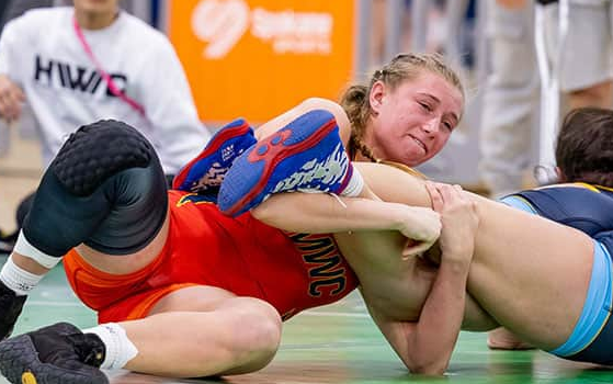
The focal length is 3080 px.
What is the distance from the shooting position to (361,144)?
21.0 feet

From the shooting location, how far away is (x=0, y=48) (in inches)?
455

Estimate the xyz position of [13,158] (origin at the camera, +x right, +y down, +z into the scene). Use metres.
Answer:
(-1.88, -0.21, 19.79)

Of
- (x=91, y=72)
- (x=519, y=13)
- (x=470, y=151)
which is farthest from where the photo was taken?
(x=470, y=151)

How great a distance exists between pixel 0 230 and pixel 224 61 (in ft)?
18.5

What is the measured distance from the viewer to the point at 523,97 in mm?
14290

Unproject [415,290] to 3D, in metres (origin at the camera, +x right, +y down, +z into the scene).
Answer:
(0.22, 0.19, 6.12)

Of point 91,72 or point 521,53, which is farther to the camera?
point 521,53

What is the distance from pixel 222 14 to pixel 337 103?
35.9ft

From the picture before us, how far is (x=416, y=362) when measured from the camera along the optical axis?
6.21m

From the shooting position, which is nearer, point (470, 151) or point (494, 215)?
point (494, 215)

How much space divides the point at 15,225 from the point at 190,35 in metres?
4.04

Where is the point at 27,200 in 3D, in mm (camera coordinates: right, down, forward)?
(-1046, 31, 11586)

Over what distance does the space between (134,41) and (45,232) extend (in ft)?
18.9

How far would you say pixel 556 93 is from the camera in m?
11.8

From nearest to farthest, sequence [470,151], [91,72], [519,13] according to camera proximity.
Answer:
1. [91,72]
2. [519,13]
3. [470,151]

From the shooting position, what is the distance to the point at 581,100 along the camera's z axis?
12454mm

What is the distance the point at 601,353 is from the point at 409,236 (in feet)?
2.40

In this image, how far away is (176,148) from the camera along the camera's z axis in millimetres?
11206

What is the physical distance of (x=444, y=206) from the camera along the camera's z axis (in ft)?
19.5

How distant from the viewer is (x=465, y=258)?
594 centimetres

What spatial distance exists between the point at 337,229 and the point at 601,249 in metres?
0.76
